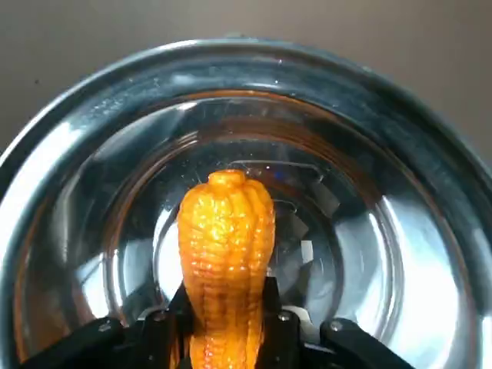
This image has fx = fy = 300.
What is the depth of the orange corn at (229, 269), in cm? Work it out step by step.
Real size ≈ 3.7 cm
Endpoints: (181, 269), (267, 269)
Size in the image = 267 - 181 = 86 px
Depth = focal length · real size / size in the image = 300 · 3.7 / 86 = 12.9 cm
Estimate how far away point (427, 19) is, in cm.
23.8
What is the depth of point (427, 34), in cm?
23.8
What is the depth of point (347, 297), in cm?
21.5
